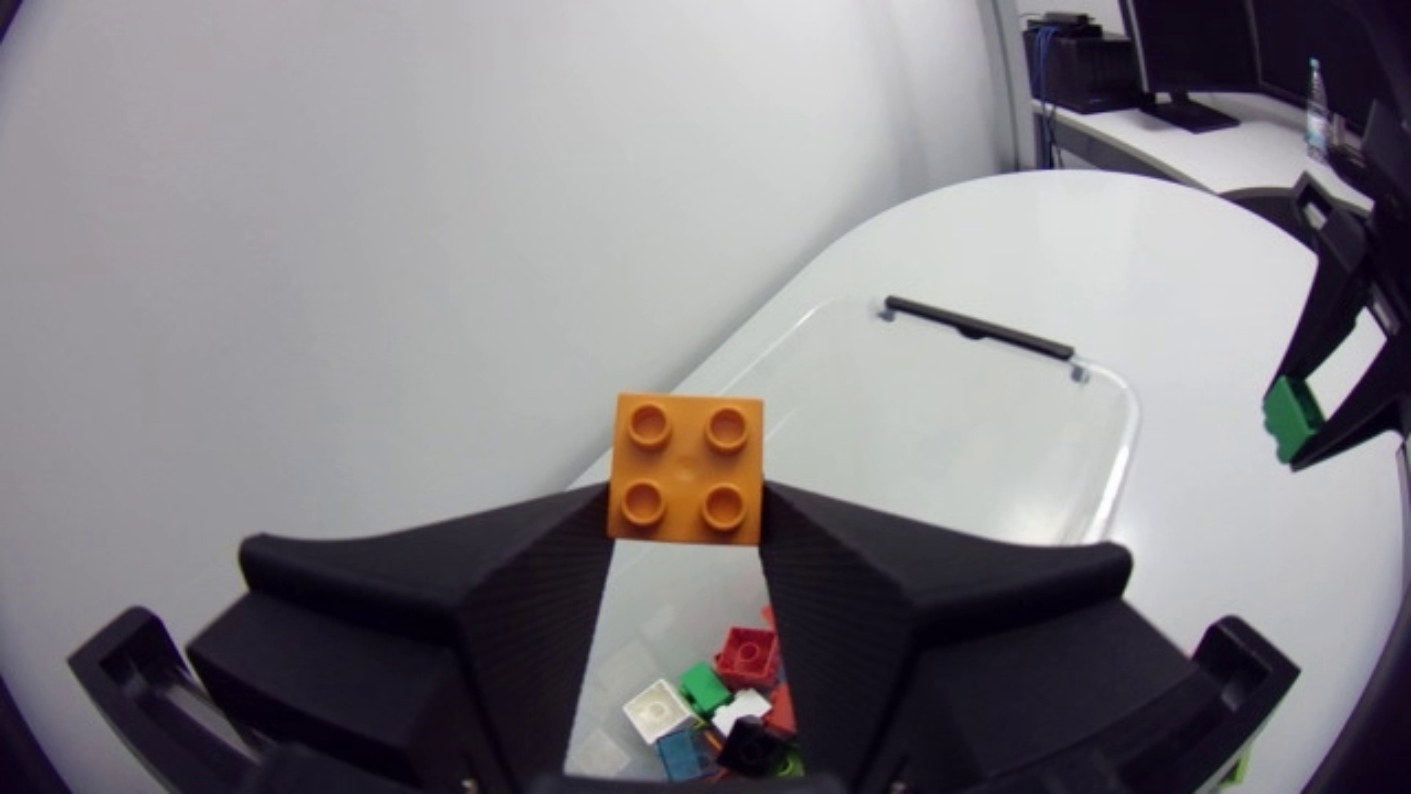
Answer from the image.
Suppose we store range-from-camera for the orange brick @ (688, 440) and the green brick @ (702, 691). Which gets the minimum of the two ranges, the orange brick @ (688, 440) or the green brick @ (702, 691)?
the orange brick
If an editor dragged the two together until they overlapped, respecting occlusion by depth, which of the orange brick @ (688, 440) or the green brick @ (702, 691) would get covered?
the green brick
